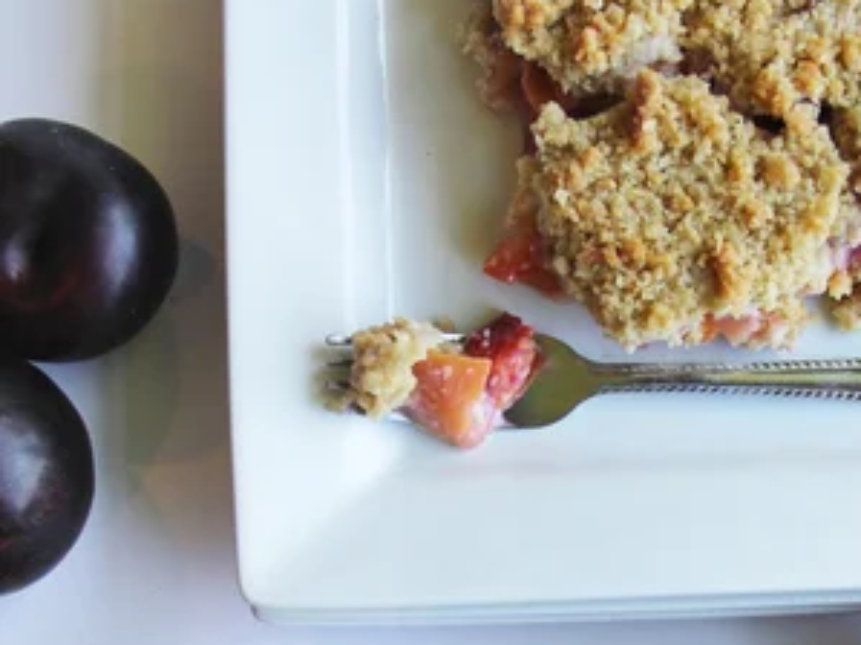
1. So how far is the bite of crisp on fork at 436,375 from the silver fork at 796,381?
Estimated: 9.0 centimetres.
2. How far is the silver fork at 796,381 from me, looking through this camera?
I'd say 60.8 centimetres.
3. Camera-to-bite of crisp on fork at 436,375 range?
The bite of crisp on fork at 436,375 sits about 60.0 centimetres away.
